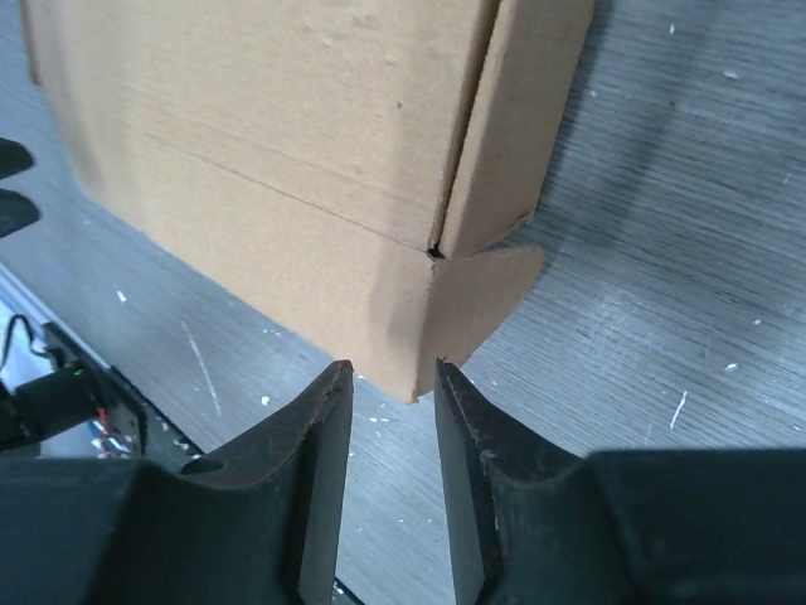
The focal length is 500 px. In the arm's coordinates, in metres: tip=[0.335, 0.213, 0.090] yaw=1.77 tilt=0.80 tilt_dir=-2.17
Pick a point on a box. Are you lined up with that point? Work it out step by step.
Box: at (334, 156)
Going straight down, the gripper lands at: (408, 356)
Gap right in the picture ≈ -0.026 m
Gap up in the picture ≈ 0.060 m
Picture right, in the arm's axes = (cos(yaw), sin(yaw)) = (cos(1.77), sin(1.77)) = (-0.198, 0.980)
Picture up, in the arm's axes = (-sin(yaw), cos(yaw)) = (-0.980, -0.198)
Move = gap right × picture right + gap up × picture up = -0.026 × (-0.198, 0.980) + 0.060 × (-0.980, -0.198) = (-0.054, -0.037) m
Target = tip + move = (0.335, 0.213) + (-0.054, -0.037) = (0.281, 0.176) m
Distance to move = √((-0.054)² + (-0.037)²) = 0.065 m
Lined up (within 0.02 m)? 0.065 ≥ 0.02, so no
